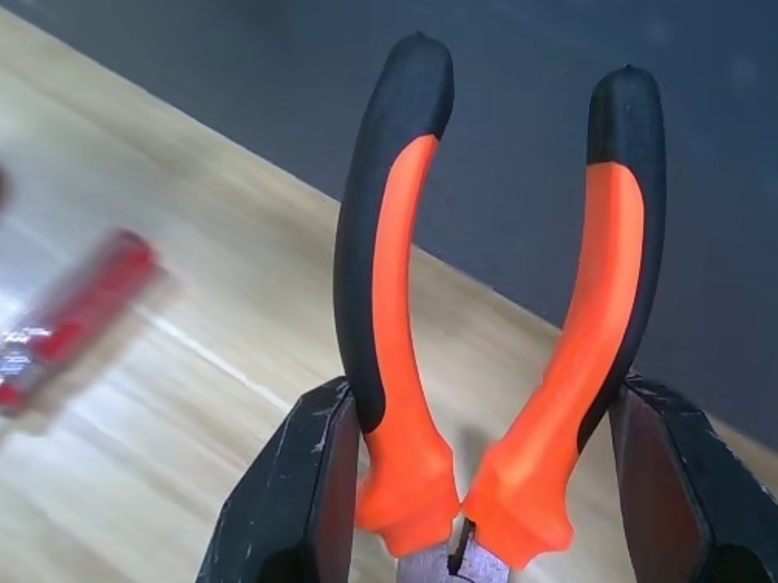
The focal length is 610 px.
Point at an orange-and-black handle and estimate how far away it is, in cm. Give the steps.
Pixel: (514, 503)
Edges: (508, 564), (656, 90)
Size in pixels = sqrt((656 - 508)^2 + (564 - 90)^2) = 497 px
Actual size: about 9.0 cm
Depth = focal length * actual size / size in pixels = 610 * 9.0 / 497 = 11.0 cm
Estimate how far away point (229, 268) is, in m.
0.280
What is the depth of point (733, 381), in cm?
23.2
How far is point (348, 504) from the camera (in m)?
0.104
